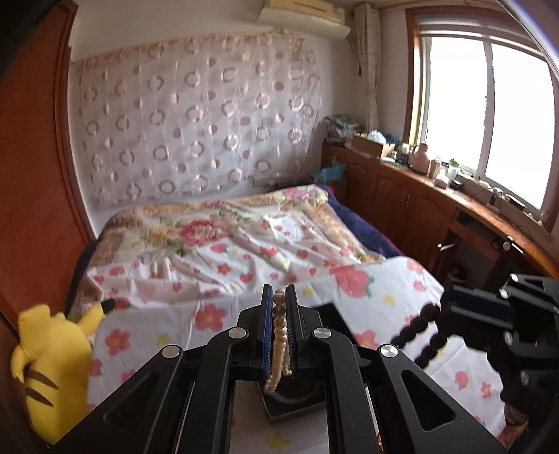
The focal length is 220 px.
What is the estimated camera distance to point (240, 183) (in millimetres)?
2001

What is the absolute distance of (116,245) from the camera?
0.803 meters

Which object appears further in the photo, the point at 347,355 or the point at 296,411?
the point at 296,411

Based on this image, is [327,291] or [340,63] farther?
[340,63]

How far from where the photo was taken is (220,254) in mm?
856

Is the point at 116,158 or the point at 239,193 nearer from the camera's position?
the point at 116,158

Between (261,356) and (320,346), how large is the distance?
23mm

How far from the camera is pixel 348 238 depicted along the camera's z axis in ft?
3.253

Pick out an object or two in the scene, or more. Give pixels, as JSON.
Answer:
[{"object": "dark bead bracelet", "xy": [419, 335]}, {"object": "pearl necklace", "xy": [279, 335]}]

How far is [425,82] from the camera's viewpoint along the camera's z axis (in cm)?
119.7

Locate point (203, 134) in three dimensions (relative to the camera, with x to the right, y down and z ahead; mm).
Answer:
(-653, -890, 1617)

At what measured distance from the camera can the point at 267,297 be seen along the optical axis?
0.357 feet

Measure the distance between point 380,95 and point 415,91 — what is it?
401 mm

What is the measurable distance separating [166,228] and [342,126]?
1791mm

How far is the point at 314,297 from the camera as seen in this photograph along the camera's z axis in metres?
0.358

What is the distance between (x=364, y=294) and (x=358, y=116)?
7.052 ft

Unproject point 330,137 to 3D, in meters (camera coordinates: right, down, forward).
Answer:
(0.529, -1.025, 1.996)

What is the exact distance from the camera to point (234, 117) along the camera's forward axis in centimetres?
163.7
